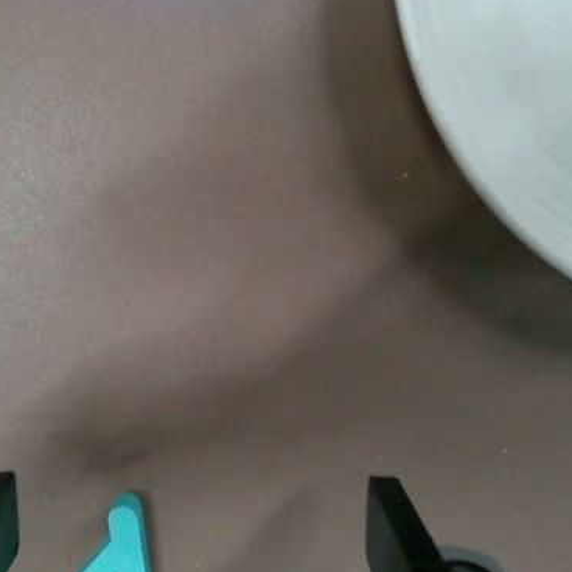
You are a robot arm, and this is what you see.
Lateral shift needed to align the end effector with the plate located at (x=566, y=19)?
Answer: 10.0 cm right.
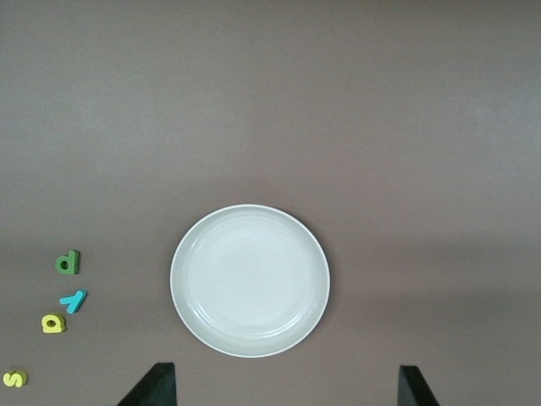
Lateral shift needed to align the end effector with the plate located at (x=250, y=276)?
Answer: 7.0 cm left.
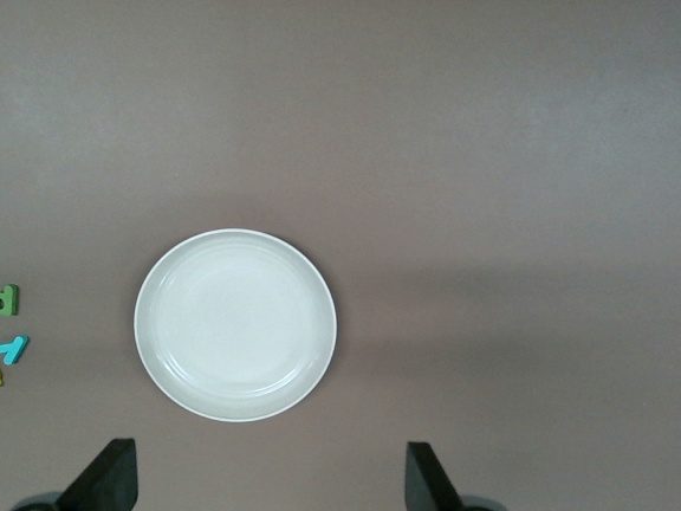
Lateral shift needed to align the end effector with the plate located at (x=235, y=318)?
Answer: 5.8 cm left.
